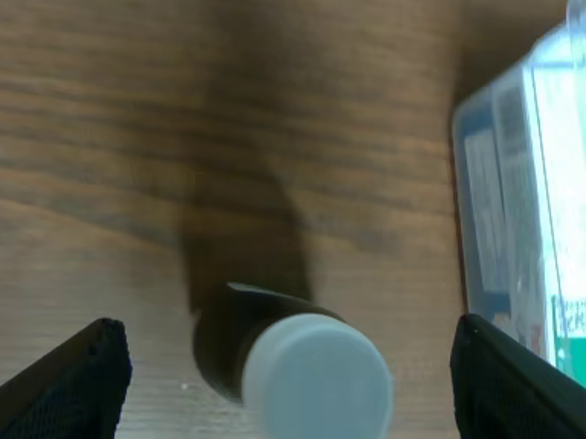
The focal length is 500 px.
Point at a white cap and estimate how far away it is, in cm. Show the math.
Location: (316, 384)
Edges: (243, 377), (389, 377)
Size in the image = 389 - 243 = 146 px
Actual size ≈ 3.1 cm
Depth = focal length × actual size / size in the image = 500 × 3.1 / 146 = 10.6 cm
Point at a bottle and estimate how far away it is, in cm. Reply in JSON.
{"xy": [286, 358], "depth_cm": 10.1}
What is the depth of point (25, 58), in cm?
21.5
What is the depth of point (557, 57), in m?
0.184
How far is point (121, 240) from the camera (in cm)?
20.7
